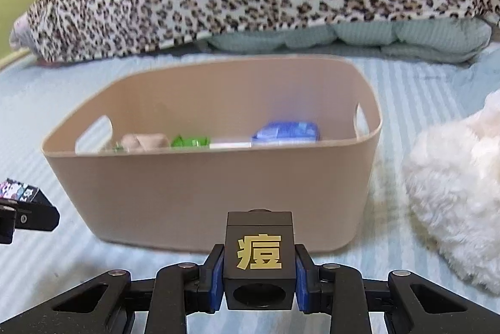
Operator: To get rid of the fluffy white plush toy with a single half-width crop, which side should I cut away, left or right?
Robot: right
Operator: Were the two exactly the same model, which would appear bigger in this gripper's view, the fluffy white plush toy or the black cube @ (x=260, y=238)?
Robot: the black cube
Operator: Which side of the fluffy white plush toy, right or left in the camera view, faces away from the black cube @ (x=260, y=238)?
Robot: right
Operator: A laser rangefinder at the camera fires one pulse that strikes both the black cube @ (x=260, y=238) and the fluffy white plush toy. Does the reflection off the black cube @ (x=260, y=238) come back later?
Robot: no
